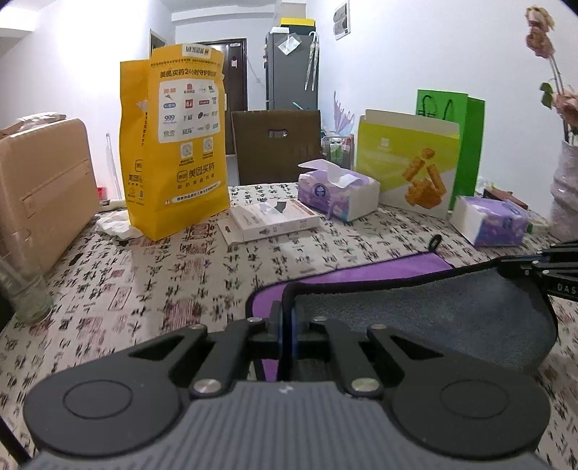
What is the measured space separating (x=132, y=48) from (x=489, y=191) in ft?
10.107

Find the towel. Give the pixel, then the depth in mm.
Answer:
(415, 315), 244 mm

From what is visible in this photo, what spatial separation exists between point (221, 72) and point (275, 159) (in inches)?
30.06

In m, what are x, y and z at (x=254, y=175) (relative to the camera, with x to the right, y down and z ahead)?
(-0.148, -0.294, 1.164)

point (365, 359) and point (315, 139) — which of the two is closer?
point (365, 359)

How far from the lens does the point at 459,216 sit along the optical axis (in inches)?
16.88

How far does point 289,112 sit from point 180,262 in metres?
0.954

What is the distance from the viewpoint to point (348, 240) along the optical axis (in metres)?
0.410

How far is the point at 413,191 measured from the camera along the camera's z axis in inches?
19.24

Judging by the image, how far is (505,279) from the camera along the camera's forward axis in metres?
0.285

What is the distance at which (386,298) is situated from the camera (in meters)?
0.268

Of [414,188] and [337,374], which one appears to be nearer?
[337,374]

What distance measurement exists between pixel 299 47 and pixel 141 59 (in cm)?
177.3

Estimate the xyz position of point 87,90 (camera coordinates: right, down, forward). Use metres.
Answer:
(-1.941, -1.471, 1.764)

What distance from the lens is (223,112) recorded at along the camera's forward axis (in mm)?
420

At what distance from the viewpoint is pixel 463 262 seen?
0.347 m

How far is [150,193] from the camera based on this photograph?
37.3 centimetres

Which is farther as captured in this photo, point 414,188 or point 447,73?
point 447,73

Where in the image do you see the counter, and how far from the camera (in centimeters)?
(152, 282), 31.4 centimeters
